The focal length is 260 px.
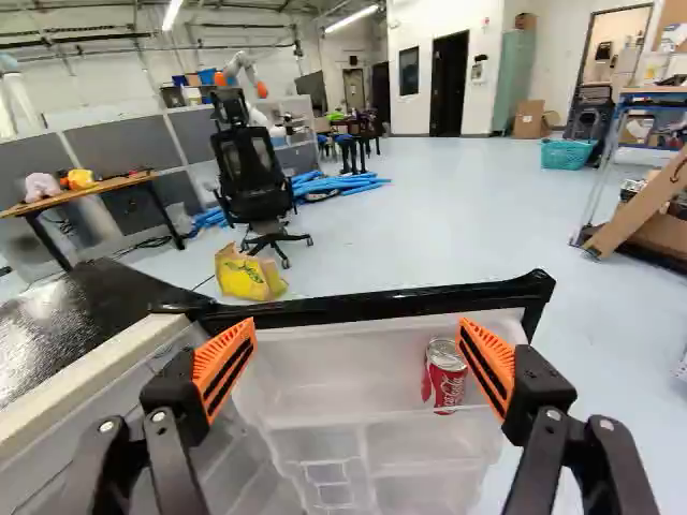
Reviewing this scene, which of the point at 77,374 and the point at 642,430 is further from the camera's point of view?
the point at 642,430

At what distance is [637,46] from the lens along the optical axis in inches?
167.59

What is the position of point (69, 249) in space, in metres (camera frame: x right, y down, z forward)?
(-2.779, -0.177, 2.419)

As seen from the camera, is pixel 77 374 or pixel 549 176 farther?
pixel 549 176

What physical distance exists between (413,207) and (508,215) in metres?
0.906

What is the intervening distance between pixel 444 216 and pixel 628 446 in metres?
2.624

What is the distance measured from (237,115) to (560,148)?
3.800m

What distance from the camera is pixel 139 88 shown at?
558.6 cm

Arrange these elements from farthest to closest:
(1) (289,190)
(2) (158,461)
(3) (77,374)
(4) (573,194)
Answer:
1. (4) (573,194)
2. (1) (289,190)
3. (3) (77,374)
4. (2) (158,461)

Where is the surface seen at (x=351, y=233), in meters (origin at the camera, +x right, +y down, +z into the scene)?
(-0.028, -0.323, 2.414)

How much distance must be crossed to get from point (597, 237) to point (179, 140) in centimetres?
368.3

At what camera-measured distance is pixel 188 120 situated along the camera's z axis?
8.477 ft

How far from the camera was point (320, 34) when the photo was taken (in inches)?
281.43

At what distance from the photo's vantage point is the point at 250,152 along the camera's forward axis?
1.649m

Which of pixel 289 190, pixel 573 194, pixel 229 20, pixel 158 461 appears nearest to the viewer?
pixel 158 461

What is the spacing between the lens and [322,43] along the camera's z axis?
7.195 metres

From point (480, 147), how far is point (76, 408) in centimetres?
614.1

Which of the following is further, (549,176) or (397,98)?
(397,98)

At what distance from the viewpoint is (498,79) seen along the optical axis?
5.332 metres

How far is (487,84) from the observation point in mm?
5481

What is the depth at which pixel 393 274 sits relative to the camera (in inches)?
70.24

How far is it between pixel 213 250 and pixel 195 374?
2607mm

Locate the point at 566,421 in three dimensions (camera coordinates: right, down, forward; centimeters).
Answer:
(8.6, 6.3, 10.2)
